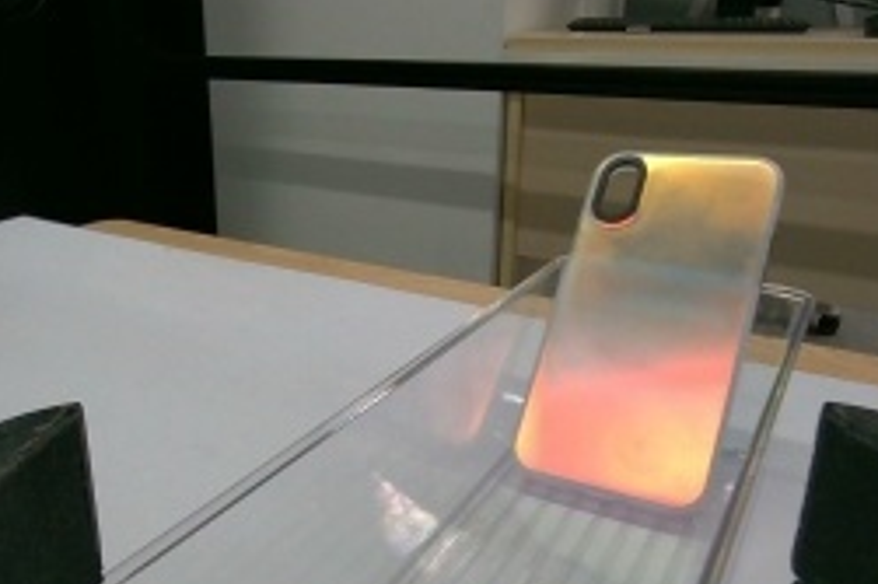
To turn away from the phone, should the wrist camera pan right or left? left
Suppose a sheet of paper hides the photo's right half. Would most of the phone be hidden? yes
